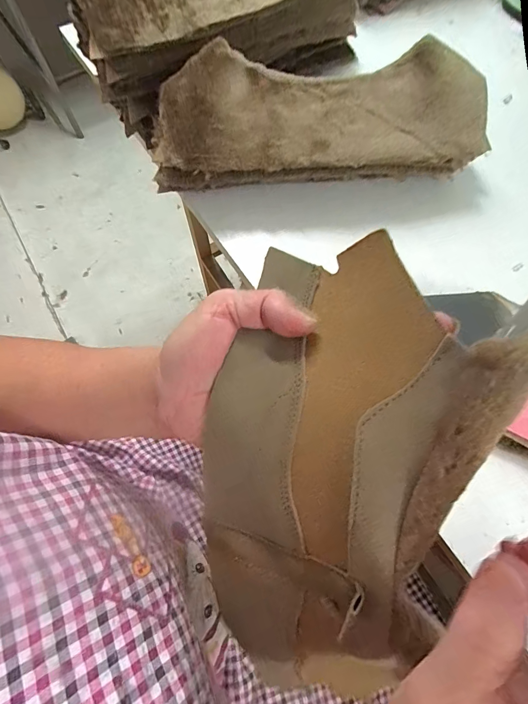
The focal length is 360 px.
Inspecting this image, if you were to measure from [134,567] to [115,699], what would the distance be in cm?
5.4

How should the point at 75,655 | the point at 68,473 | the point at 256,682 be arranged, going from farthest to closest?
the point at 256,682
the point at 68,473
the point at 75,655

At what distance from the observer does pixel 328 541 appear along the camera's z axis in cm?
17.0

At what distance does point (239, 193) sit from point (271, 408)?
0.34 meters

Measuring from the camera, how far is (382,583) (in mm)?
153

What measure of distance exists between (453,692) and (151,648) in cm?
14.4

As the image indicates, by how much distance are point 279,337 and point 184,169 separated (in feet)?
0.93

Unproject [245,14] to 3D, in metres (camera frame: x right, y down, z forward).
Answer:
(-0.020, -0.379, 0.402)

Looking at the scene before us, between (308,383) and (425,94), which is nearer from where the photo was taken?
(308,383)

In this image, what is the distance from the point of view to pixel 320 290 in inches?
7.78

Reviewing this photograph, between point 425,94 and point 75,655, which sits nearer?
point 75,655

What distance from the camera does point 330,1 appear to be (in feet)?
1.45

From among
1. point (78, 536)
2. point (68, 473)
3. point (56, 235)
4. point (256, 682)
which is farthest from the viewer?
point (56, 235)

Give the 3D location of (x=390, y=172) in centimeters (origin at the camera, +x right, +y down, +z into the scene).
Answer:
(14.7, -20.8, 41.4)

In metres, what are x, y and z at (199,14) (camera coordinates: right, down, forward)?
(-0.071, -0.372, 0.394)

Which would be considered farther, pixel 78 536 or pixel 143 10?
pixel 143 10

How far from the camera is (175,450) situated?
470mm

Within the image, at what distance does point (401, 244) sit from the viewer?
0.43 m

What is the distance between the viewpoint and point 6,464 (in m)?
0.20

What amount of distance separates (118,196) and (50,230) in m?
0.29

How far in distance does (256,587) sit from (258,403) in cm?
11.0

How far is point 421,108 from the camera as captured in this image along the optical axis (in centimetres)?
38.6

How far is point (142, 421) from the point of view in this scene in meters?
0.22
